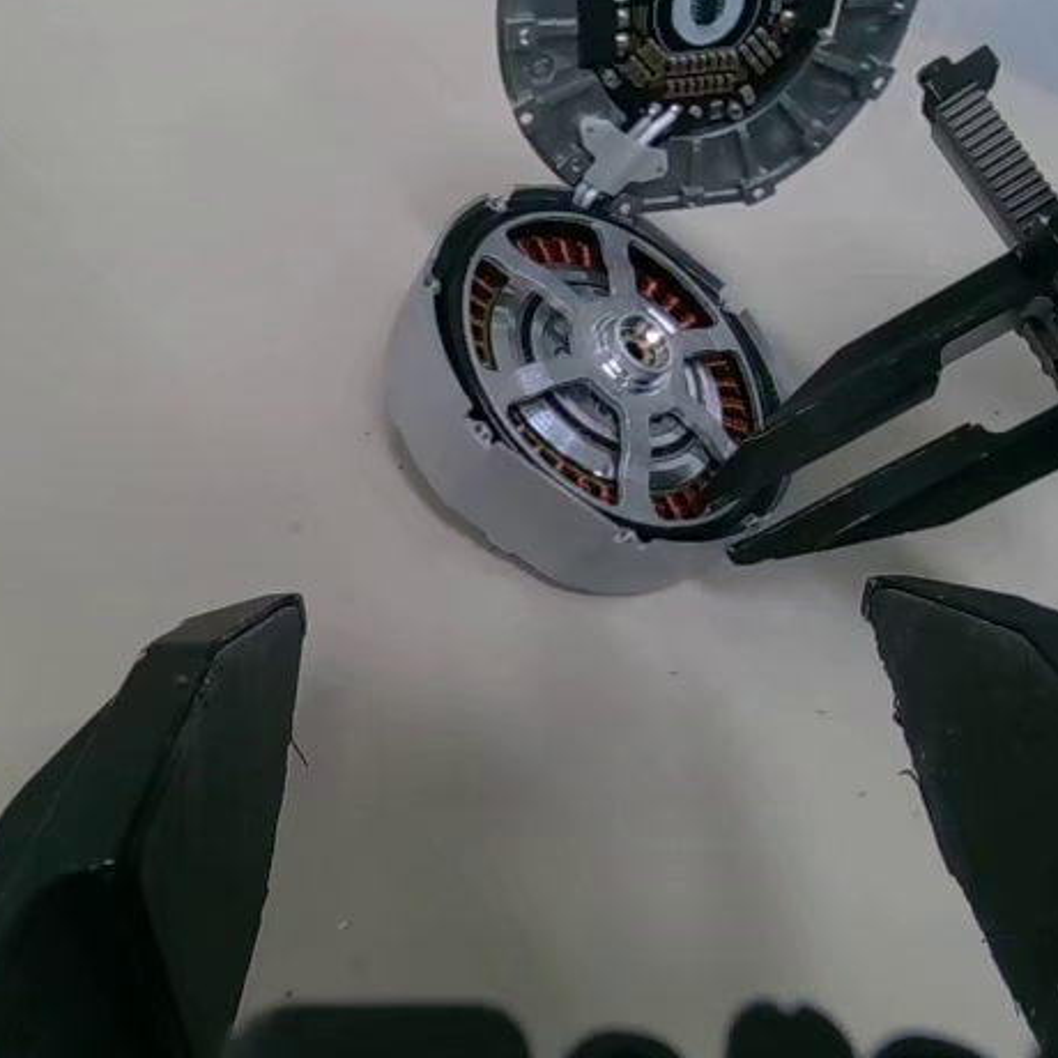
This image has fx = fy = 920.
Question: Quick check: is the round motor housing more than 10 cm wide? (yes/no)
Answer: no

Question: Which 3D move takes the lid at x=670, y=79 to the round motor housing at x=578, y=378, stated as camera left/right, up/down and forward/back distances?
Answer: left 1.8 cm / down 5.8 cm / forward 0.3 cm

